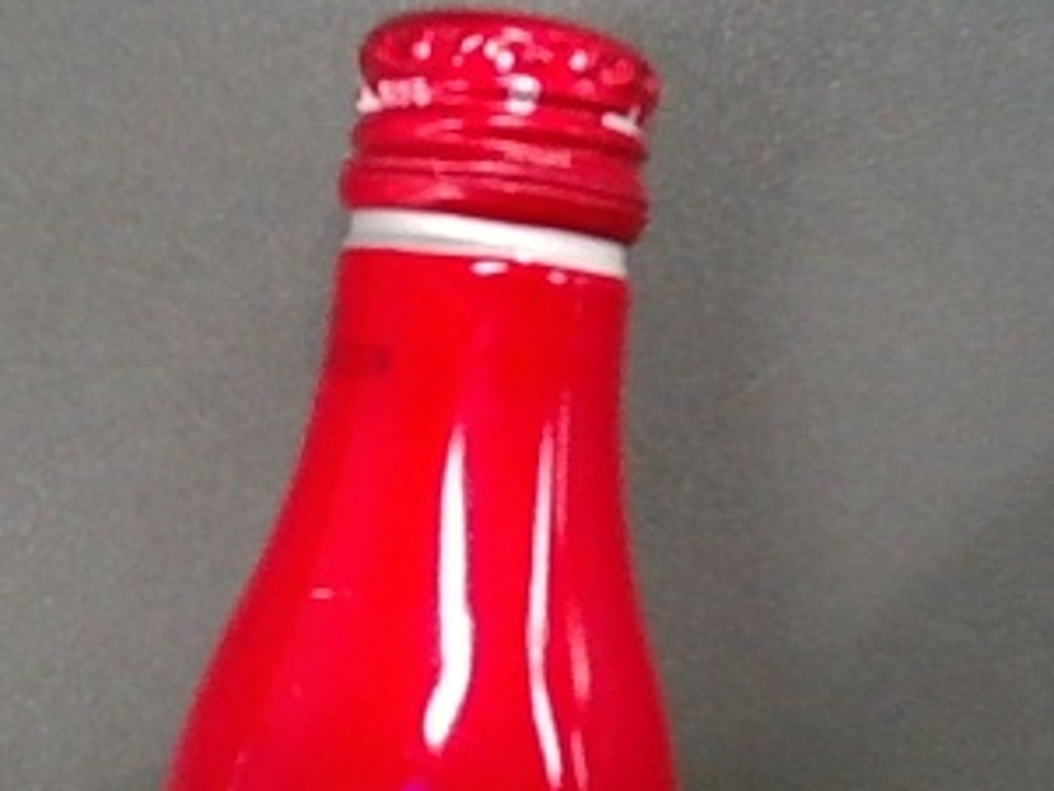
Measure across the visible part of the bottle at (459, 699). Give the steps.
True span: about 4.2 cm
Edge pixels: (202, 687), (664, 710)
Span in pixels = sqrt((664 - 202)^2 + (710 - 687)^2) = 463 px
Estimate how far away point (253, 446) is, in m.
0.151
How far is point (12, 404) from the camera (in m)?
0.150
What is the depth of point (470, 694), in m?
0.110
